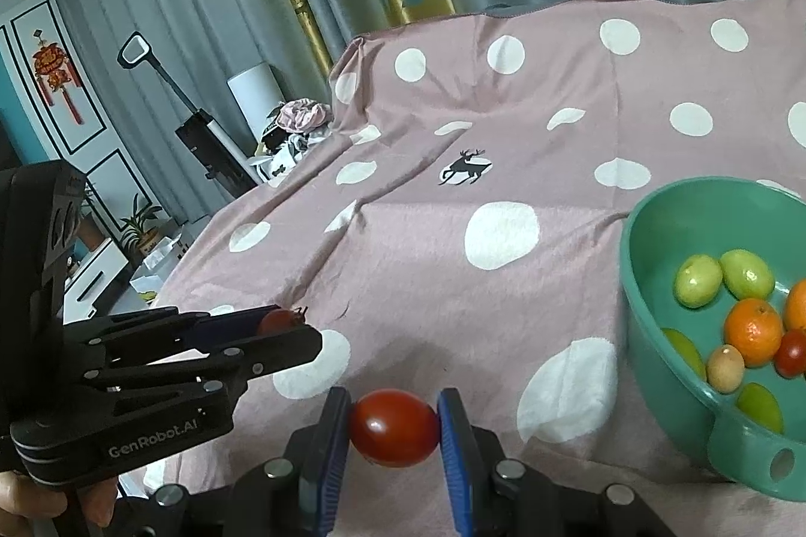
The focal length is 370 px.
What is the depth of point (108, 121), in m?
1.627
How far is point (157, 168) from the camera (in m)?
1.861
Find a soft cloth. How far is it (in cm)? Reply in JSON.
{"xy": [447, 238], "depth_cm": 33.8}
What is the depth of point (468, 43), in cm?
51.1
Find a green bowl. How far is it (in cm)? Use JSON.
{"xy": [670, 235], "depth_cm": 19.8}
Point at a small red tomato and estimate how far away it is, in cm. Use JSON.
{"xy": [393, 427], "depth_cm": 10.4}
